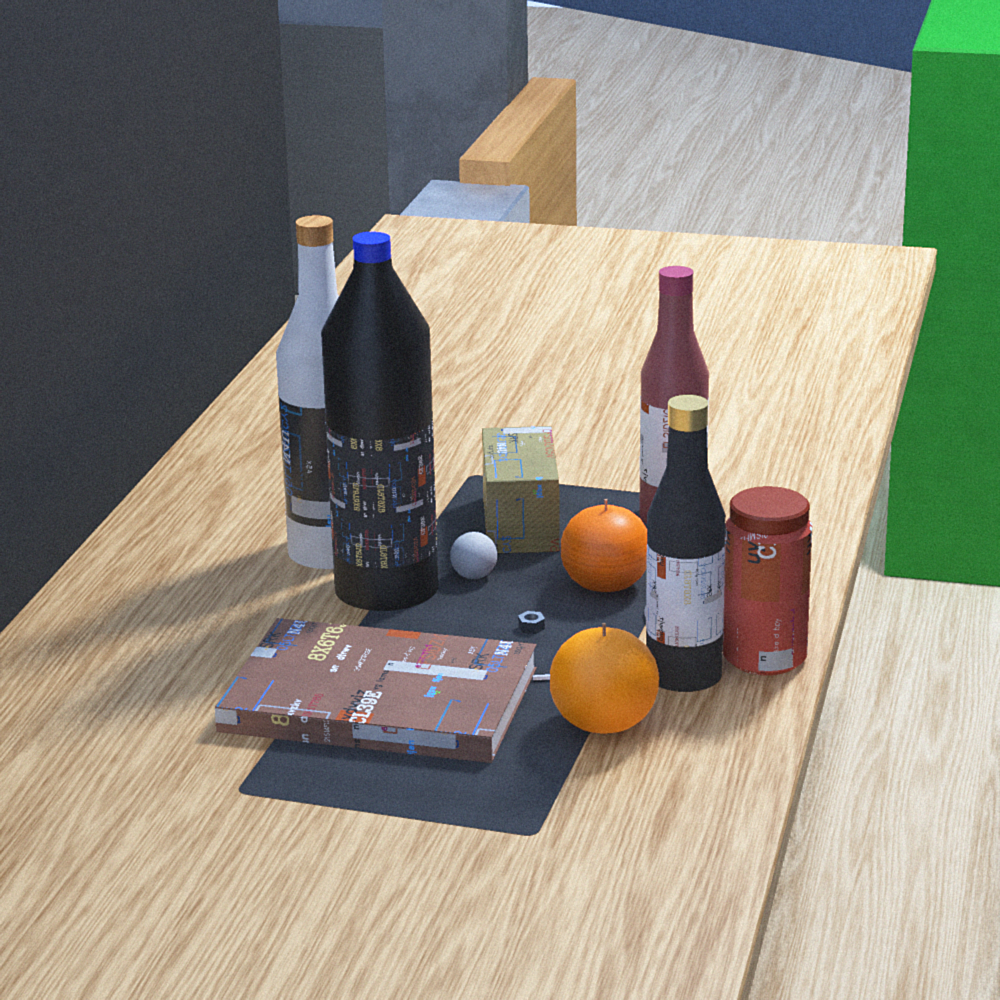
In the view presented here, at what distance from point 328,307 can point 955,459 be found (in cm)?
148.1

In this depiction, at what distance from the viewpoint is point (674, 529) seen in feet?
5.978

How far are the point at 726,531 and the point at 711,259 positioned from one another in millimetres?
969

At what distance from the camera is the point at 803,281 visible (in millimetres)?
2719

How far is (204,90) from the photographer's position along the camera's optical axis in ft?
8.807

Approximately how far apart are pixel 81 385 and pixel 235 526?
0.346 metres

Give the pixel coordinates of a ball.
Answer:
(473,555)

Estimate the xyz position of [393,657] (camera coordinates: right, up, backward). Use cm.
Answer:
(-8.3, -12.3, -189.1)

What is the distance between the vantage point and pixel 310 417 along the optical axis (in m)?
2.025

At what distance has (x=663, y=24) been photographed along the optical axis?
6235 mm

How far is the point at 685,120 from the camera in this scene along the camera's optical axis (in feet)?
17.873

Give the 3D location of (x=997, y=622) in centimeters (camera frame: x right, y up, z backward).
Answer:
(66.8, -16.4, -324.6)

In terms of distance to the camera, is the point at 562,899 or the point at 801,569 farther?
the point at 801,569

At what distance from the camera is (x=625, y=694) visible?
178.2 centimetres

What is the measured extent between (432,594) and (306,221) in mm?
328

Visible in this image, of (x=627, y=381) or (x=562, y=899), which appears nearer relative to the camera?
(x=562, y=899)

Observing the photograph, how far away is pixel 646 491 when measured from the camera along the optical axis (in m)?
2.140

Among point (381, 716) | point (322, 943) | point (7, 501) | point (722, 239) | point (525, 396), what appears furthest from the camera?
point (722, 239)
